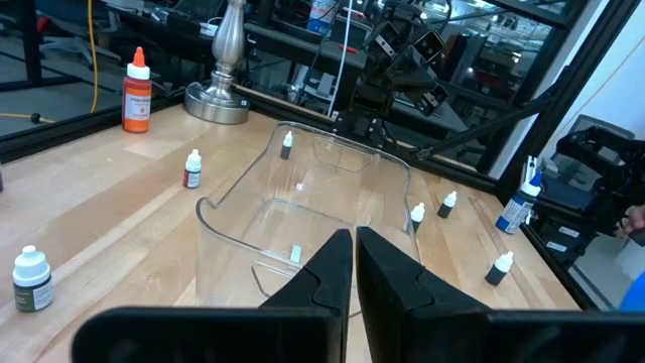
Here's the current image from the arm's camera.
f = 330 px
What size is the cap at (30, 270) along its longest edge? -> Approximately 2.6 cm
